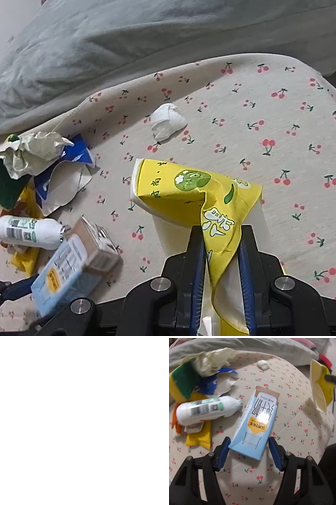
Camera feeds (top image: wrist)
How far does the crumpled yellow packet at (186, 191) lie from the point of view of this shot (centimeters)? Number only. 11.4
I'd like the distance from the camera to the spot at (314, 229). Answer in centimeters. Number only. 18.5
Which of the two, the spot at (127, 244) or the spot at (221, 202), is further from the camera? spot at (127, 244)
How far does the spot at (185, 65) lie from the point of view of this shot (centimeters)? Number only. 29.9
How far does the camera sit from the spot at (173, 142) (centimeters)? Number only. 29.2
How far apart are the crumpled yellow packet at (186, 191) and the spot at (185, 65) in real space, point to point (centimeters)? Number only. 22.8
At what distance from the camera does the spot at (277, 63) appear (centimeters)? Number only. 27.1
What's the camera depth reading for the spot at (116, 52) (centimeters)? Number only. 30.5
